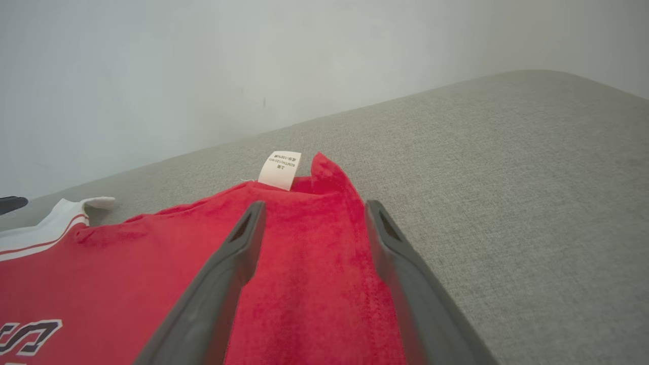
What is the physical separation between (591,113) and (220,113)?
1.736 ft

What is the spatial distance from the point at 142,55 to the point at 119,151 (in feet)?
0.79

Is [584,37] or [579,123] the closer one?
[579,123]

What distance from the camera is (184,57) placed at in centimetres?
43.7

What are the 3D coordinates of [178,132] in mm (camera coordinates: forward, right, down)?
(523, -306, -102)

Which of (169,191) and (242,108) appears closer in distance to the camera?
(169,191)

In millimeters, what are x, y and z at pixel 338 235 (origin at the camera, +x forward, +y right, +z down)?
(153, 9, 33)

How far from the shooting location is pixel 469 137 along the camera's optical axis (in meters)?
0.21

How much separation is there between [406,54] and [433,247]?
372mm

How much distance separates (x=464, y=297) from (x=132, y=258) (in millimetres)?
213

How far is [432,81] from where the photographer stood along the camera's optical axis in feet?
1.41

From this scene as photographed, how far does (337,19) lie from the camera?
0.39 metres

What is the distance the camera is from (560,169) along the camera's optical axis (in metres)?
0.16

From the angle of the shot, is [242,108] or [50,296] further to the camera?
[242,108]

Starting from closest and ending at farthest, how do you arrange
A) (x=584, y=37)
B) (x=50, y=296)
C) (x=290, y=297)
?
(x=290, y=297)
(x=50, y=296)
(x=584, y=37)

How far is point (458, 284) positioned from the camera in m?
0.12

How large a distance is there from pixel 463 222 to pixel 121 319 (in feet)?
0.68

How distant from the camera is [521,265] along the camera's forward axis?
12.1 centimetres

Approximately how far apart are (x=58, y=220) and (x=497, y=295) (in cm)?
36.5

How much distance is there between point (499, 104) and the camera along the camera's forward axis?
25.4cm

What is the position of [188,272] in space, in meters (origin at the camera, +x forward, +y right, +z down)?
(0.154, -0.084, 0.057)

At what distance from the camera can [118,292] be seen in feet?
0.51

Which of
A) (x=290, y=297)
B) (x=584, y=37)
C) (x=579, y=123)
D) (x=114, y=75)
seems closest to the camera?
(x=290, y=297)
